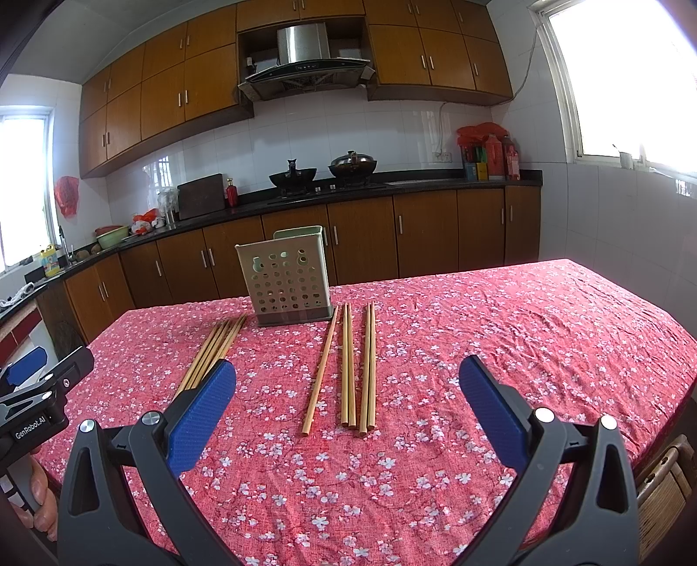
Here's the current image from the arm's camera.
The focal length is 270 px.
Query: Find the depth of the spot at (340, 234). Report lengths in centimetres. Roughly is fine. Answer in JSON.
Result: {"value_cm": 154}
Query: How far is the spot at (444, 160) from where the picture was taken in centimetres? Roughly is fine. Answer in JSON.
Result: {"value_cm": 196}
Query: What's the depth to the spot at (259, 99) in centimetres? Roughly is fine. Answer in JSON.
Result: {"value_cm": 162}
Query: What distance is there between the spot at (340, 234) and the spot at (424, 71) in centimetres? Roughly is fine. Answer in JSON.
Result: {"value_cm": 132}
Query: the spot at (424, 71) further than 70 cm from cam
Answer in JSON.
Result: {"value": true}
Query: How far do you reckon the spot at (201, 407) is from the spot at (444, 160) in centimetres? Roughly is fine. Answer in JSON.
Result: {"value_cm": 232}
